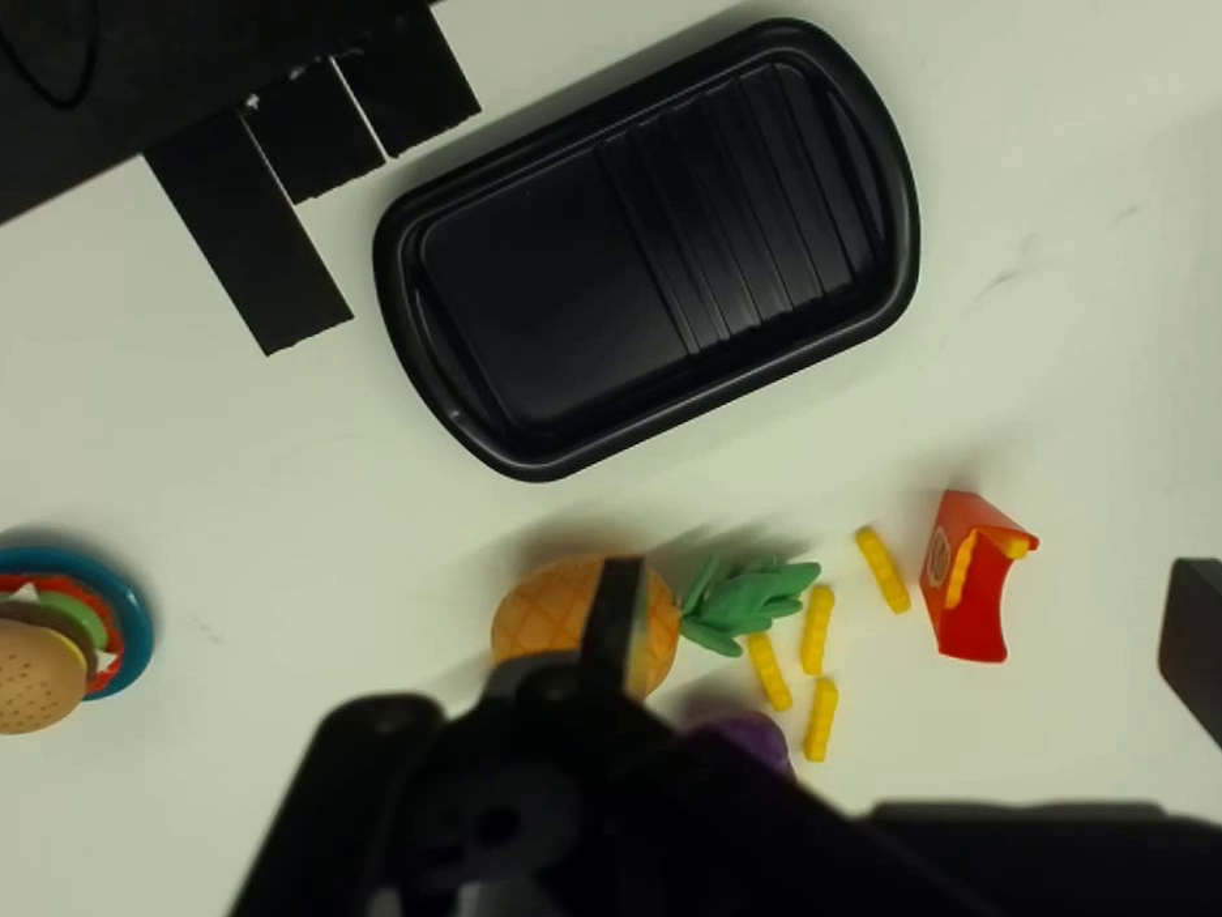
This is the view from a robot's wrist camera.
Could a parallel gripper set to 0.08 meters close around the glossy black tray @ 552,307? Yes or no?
no

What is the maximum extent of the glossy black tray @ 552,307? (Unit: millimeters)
roughly 264 millimeters

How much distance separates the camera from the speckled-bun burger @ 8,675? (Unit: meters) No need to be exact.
roughly 0.47 meters

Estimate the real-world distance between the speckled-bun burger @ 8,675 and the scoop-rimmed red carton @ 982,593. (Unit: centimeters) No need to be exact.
roughly 49 centimeters

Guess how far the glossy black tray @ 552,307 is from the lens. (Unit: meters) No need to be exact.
roughly 0.48 meters

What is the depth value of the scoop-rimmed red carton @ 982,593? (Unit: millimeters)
roughly 507 millimeters

